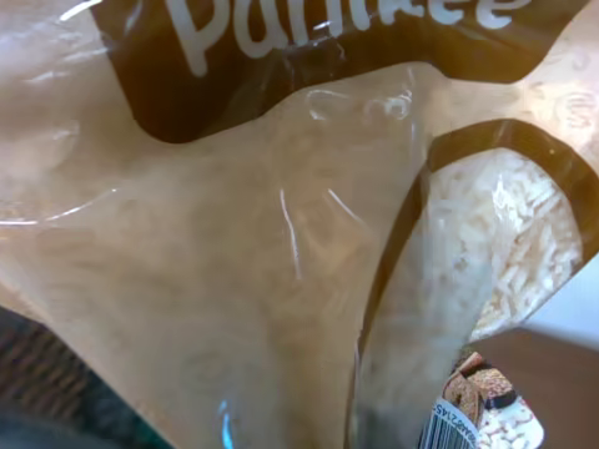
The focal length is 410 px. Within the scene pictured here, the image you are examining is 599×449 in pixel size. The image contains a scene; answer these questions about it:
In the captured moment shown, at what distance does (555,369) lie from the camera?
1.731 ft

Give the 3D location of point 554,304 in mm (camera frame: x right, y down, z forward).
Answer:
(350, 110, 528)

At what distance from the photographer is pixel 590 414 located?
1.600 ft

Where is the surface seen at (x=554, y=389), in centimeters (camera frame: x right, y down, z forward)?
(34.0, 22.0, 51.2)

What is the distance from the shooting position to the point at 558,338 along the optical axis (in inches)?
21.80

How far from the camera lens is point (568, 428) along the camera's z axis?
0.482 m

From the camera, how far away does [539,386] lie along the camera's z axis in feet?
1.701

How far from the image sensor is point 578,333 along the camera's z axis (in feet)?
1.810

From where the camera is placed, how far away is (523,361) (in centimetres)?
54.2

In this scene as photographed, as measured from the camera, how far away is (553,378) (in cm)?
52.1

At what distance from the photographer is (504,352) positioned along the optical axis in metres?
0.554
